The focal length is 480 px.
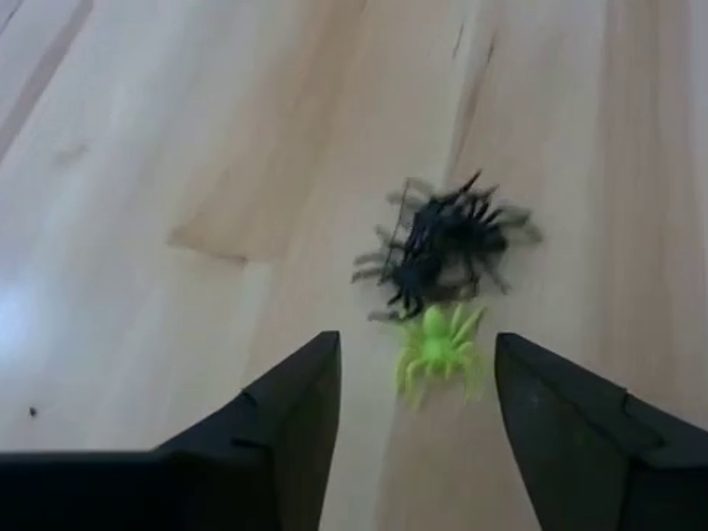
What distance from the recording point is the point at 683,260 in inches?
4.86

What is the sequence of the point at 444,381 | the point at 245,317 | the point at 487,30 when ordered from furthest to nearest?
1. the point at 487,30
2. the point at 245,317
3. the point at 444,381

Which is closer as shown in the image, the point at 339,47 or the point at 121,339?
the point at 121,339

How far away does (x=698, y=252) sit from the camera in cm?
12.3

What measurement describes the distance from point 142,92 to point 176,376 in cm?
11.9

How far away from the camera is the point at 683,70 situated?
0.146m

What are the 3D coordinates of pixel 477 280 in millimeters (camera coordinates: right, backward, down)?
(35, -133, 4)

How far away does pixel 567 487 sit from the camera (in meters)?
0.073

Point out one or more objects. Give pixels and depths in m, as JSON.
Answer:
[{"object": "glossy lime green spider", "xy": [438, 350], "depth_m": 0.127}]

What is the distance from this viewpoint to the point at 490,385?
0.122m

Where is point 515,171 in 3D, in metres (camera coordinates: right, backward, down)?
(0.050, -0.145, -0.029)

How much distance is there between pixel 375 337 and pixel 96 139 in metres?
0.138

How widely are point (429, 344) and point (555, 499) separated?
5.6cm

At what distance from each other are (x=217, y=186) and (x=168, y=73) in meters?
0.064

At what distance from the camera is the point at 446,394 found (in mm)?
123

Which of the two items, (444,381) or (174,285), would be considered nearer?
(444,381)

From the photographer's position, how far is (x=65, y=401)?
14.7 cm

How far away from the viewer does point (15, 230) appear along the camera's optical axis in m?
0.179
